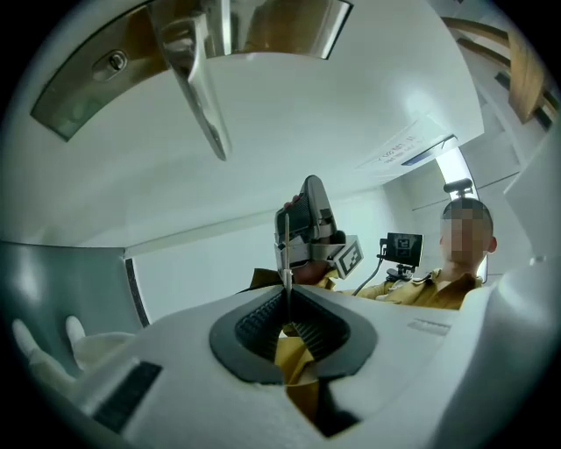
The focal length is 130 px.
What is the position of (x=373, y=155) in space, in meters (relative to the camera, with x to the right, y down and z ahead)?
(0.304, -0.225, 0.359)

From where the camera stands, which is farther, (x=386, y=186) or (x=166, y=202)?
(x=386, y=186)

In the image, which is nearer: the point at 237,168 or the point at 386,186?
the point at 237,168

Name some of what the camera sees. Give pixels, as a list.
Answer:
- thin metal key (287, 249)
- silver door handle (203, 97)

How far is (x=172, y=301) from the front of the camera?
64.5 centimetres

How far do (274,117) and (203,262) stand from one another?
2.699 ft

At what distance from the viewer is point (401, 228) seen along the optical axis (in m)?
1.027

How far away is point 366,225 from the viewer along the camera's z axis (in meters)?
0.943

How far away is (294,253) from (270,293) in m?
0.128

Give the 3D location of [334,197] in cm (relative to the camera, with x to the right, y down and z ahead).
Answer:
(37.2, -18.4, 89.9)

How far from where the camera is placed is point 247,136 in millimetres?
196

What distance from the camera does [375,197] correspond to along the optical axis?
99.7 cm

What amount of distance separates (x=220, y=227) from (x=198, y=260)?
9.62 inches

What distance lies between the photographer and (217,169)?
10.37 inches

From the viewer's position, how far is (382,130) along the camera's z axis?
231 mm

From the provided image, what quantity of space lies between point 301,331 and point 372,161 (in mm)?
554

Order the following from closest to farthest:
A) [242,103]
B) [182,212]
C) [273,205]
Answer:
[242,103]
[182,212]
[273,205]

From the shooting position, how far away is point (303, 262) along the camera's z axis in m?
0.219
